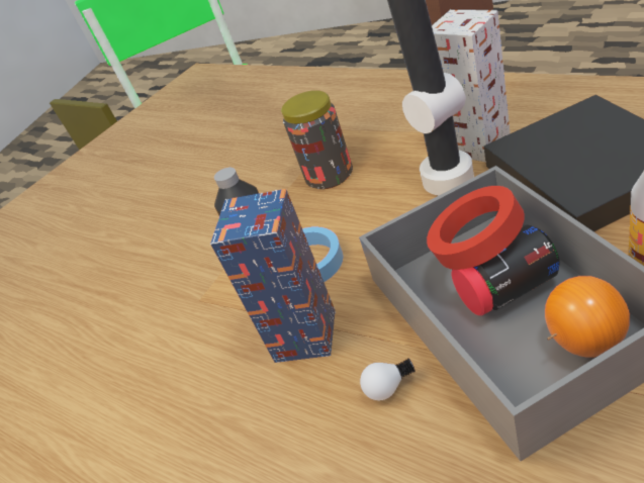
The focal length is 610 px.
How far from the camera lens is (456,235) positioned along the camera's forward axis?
2.578ft

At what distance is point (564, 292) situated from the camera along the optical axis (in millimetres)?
574

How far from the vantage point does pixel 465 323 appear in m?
0.676

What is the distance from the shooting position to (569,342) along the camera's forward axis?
0.569 meters

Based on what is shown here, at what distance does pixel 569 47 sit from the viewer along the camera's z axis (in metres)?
2.574

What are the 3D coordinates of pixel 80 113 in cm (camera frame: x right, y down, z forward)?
(-96.1, -51.0, 248.0)

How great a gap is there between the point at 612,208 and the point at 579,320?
0.736ft

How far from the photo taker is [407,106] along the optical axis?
801mm

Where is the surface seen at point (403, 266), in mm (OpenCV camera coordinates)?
(105, 32, 775)

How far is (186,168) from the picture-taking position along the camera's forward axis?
1146 mm

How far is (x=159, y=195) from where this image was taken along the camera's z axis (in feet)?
3.600

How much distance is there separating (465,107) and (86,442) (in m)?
0.648

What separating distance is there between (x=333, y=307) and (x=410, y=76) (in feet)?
1.021

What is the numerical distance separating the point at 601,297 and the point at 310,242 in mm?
417

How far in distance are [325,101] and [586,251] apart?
1.412ft

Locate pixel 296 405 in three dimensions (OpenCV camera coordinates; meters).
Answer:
(-0.027, 0.179, 0.666)

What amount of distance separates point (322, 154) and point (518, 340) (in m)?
0.419

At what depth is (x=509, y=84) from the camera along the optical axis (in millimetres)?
1048
